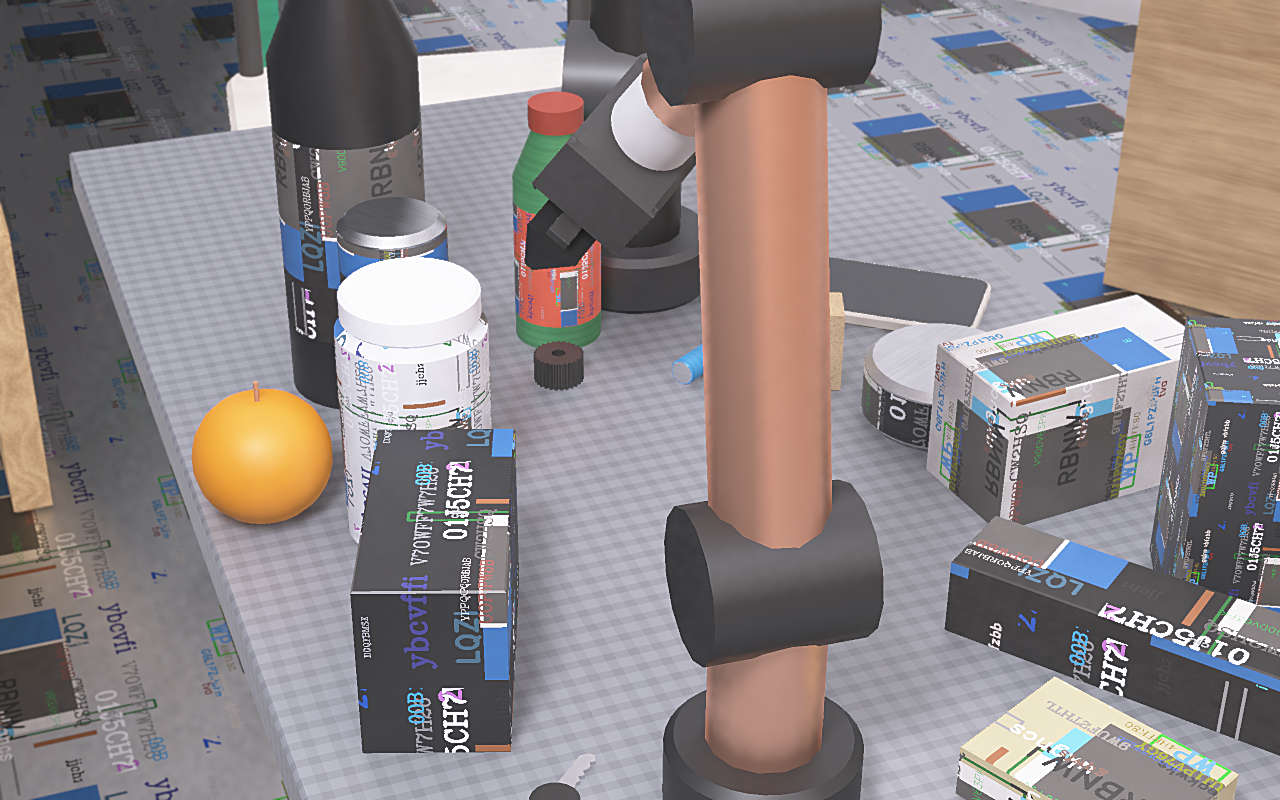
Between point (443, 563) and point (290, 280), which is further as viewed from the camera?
point (290, 280)

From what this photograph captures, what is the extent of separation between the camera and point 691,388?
3.716ft

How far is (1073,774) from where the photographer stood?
2.695 ft

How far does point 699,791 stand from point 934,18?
3.23 m

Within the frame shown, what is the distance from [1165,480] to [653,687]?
0.26m

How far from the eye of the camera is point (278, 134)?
1.05 metres

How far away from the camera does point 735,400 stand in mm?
742

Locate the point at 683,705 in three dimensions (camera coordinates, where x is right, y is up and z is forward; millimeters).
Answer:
(18, -124, 844)

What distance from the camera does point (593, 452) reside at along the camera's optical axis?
1075mm

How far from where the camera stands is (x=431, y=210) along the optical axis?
1012 mm

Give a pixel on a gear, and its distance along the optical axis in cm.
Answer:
(558, 365), 112.3 cm

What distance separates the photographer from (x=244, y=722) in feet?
6.88

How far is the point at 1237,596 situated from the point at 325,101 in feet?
1.60

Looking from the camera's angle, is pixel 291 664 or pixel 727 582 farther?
pixel 291 664

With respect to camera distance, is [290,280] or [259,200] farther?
[259,200]

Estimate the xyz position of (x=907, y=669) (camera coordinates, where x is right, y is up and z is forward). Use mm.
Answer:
(118, -119, 921)

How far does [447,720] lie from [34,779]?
4.230ft

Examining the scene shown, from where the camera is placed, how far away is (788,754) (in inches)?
31.65
